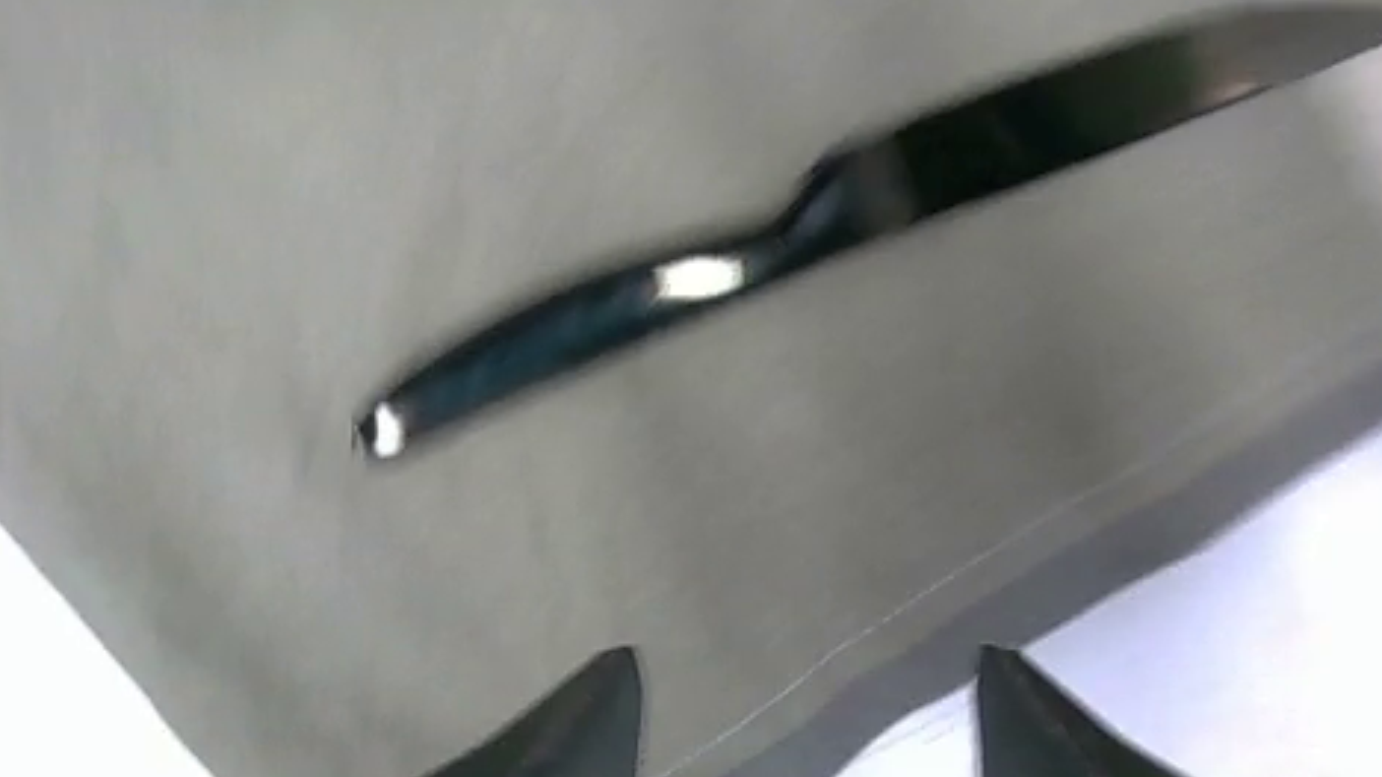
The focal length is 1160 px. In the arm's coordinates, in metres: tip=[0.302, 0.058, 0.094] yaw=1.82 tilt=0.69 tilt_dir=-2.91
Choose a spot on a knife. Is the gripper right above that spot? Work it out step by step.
Knife: pixel (1052, 119)
Where the gripper would land: (803, 559)
Offset right in the image ≈ 0.046 m
Offset up in the image ≈ 0.082 m
Image right, in the arm's axes = (cos(yaw), sin(yaw)) = (cos(1.82), sin(1.82)) = (-0.247, 0.969)
Image up, in the arm's axes = (-sin(yaw), cos(yaw)) = (-0.969, -0.247)
Move = offset right * image right + offset up * image up = 0.046 * (-0.247, 0.969) + 0.082 * (-0.969, -0.247) = (-0.091, 0.024) m
New position = tip + move = (0.302, 0.058) + (-0.091, 0.024) = (0.211, 0.082) m
Length of the move = sqrt((-0.091)^2 + 0.024^2) = 0.094 m
Lined up (within 0.02 m)? 0.094 >= 0.02, so no
